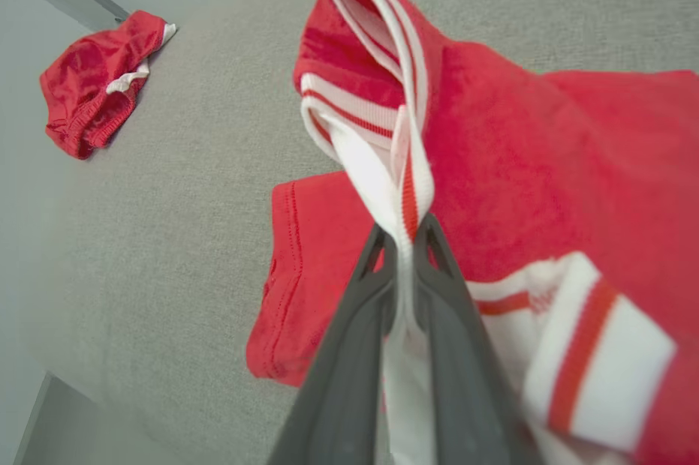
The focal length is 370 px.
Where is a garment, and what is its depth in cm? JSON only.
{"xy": [91, 81], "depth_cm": 47.4}
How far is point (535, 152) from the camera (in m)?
0.177
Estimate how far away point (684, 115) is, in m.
0.170
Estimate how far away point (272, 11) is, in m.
0.398
